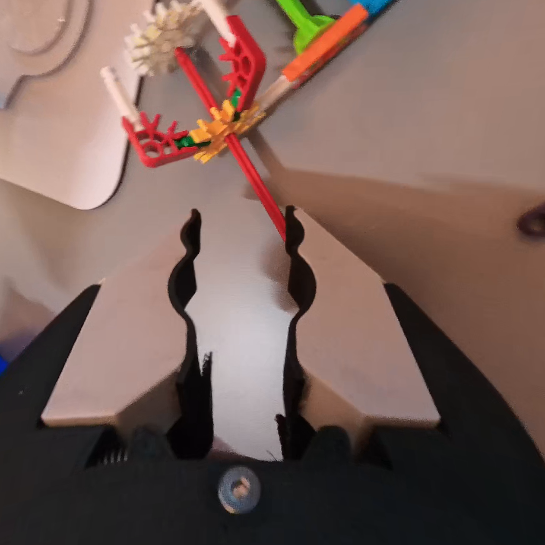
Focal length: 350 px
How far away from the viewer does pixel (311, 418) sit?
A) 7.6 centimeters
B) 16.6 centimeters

A

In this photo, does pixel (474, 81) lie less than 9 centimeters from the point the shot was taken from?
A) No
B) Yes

A

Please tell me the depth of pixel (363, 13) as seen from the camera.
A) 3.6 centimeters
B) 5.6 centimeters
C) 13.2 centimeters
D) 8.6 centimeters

C

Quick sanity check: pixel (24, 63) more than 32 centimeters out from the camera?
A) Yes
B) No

B

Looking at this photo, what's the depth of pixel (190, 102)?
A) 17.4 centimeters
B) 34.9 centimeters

A

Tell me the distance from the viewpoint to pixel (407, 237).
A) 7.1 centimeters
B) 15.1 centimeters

B

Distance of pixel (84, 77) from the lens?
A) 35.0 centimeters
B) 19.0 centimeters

B

